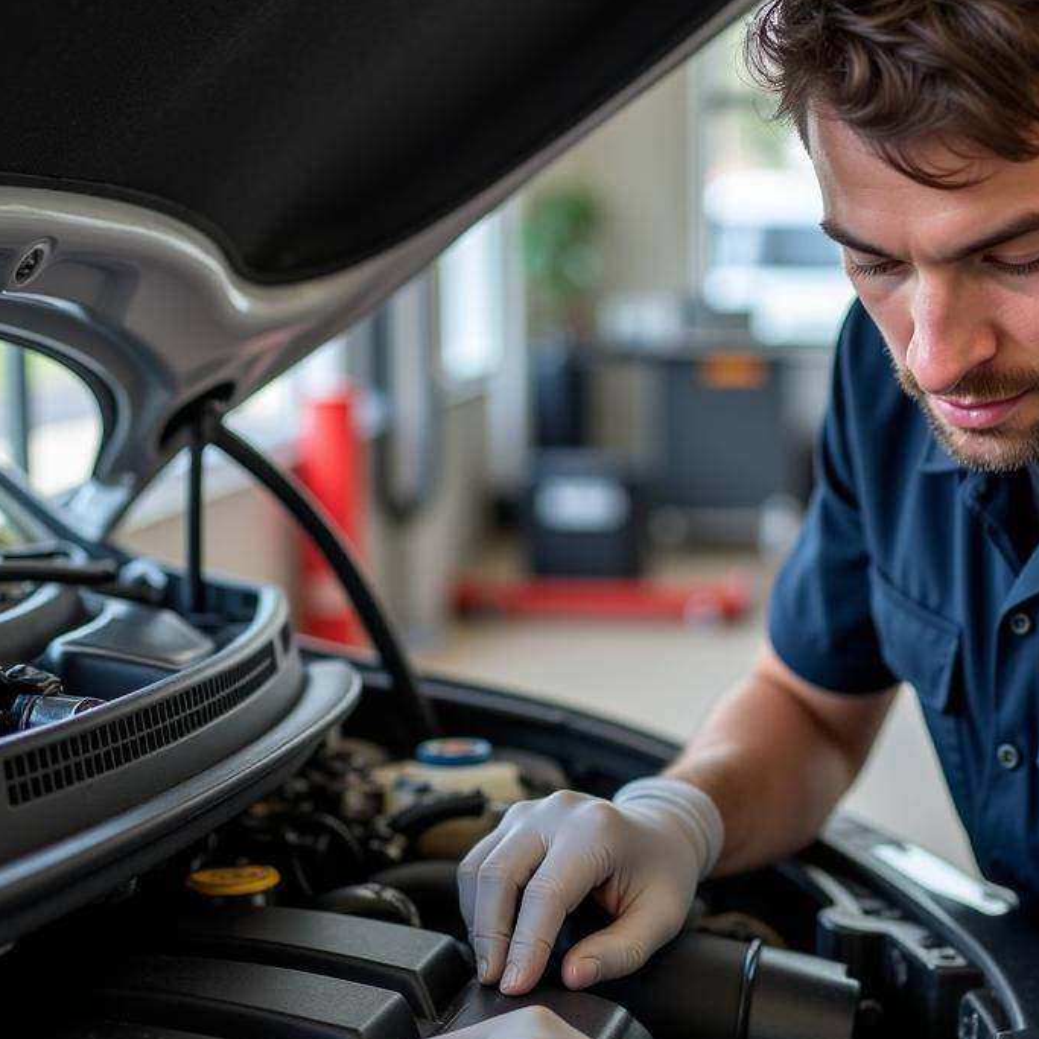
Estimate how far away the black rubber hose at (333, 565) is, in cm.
172.0
